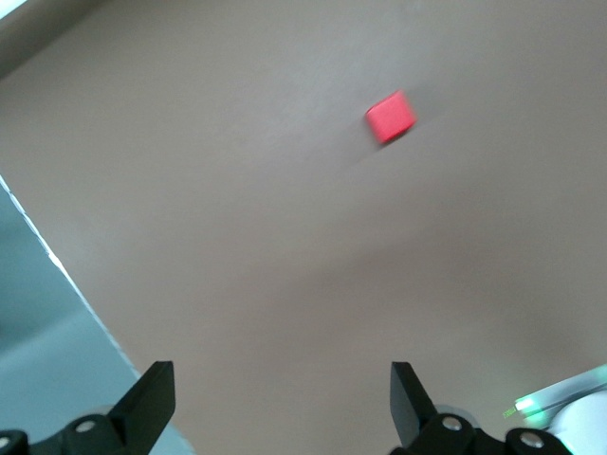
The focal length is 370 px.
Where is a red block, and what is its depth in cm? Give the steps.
Location: (392, 118)
Endpoints: (380, 101), (400, 134)
Span in pixels = sqrt((400 - 380)^2 + (134 - 101)^2) = 39 px
Physical span: about 5.2 cm
Depth = focal length * physical span / span in pixels = 370 * 5.2 / 39 = 49.3 cm
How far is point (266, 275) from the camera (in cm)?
59.3
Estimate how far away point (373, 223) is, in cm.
56.6
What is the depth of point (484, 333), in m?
0.59
